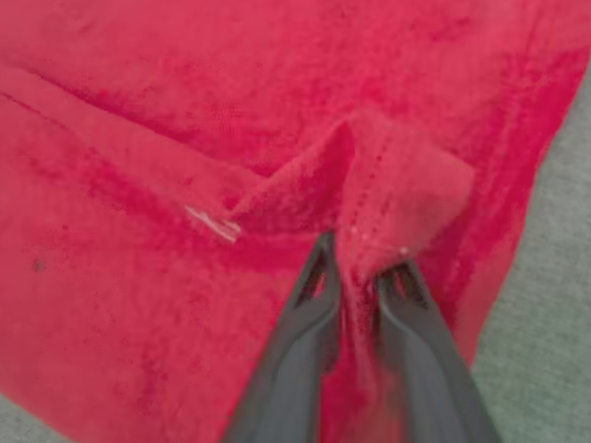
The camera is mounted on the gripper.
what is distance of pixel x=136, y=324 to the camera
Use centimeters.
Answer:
12.8 cm
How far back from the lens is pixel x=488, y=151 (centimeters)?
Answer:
11.9 cm
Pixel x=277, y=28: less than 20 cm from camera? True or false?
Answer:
true
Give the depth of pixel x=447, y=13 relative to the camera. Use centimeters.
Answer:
13.5 cm
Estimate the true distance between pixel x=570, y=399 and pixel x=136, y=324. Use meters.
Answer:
0.117 m
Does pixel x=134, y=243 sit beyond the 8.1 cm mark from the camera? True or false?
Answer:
true
